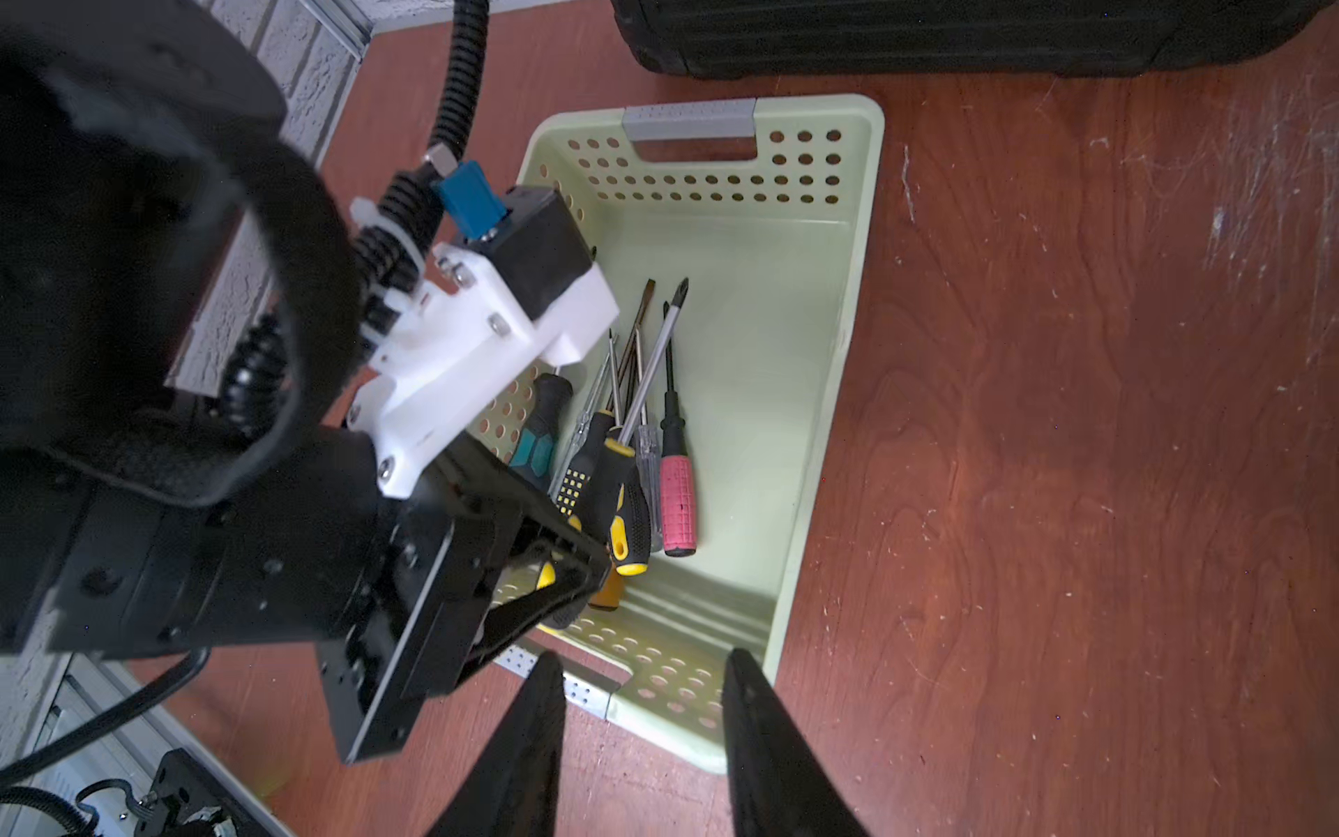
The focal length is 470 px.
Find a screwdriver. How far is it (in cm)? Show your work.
Location: (676, 466)
Edge pixels: (666, 344), (681, 557)
Apparent size = √((681 - 666)² + (557 - 344)²) = 214 px
Actual size ≈ 13.1 cm
Depth = focal length × actual size / apparent size = 470 × 13.1 / 214 = 28.8 cm
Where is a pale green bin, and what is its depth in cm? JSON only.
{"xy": [760, 228], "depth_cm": 32.0}
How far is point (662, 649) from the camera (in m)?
0.27
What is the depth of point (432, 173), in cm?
12.2
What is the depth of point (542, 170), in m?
0.32
